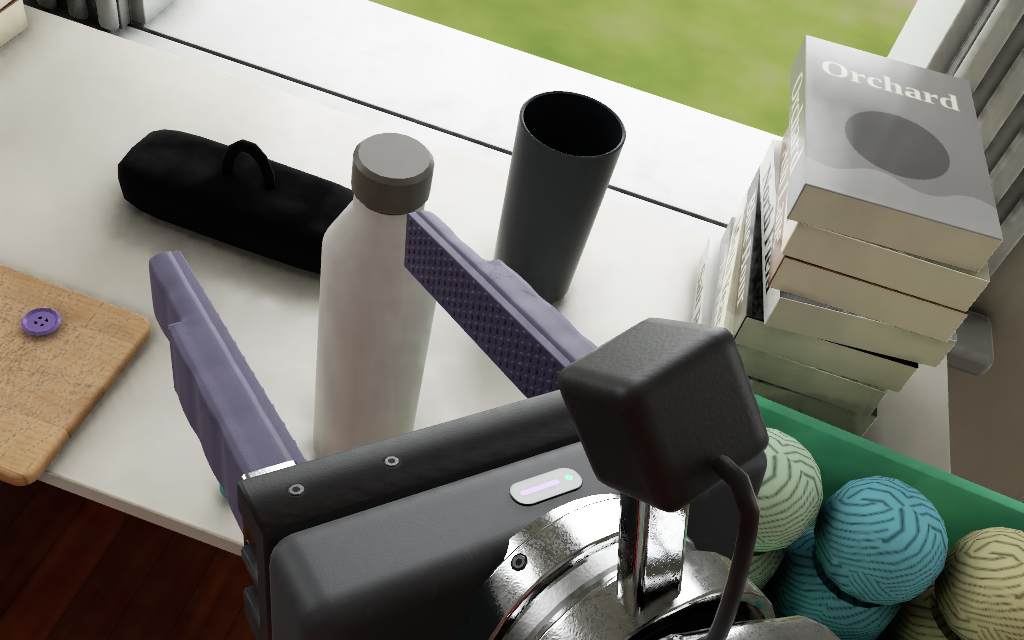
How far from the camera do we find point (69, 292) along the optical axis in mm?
742

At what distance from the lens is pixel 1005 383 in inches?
43.23

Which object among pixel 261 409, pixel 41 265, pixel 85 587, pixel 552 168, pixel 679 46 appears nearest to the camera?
pixel 261 409

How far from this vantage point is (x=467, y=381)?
2.525 feet

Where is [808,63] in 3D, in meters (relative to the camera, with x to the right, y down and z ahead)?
(0.218, -0.189, 0.707)

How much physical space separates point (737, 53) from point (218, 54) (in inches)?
116.39

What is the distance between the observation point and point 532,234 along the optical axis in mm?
775

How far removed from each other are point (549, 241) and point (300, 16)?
22.89 inches

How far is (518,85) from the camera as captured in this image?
116.1 centimetres

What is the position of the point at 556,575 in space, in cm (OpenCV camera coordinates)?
(0.9, 5.4, 20.3)

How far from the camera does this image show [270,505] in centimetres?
21.6

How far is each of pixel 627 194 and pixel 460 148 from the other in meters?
0.19

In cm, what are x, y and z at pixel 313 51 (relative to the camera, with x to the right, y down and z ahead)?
(-23.4, -31.6, 113.2)

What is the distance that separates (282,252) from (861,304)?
455mm

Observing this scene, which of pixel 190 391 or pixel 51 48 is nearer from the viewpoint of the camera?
pixel 190 391

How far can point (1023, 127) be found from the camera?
2.832 feet

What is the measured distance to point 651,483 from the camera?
15.2 cm

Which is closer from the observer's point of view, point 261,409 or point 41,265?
point 261,409

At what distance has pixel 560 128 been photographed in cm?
78.7

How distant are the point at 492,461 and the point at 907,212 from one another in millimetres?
461

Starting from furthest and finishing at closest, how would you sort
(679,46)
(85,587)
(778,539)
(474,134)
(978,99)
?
(679,46), (85,587), (474,134), (978,99), (778,539)

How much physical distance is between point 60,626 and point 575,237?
41.71 inches

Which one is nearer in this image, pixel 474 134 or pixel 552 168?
pixel 552 168
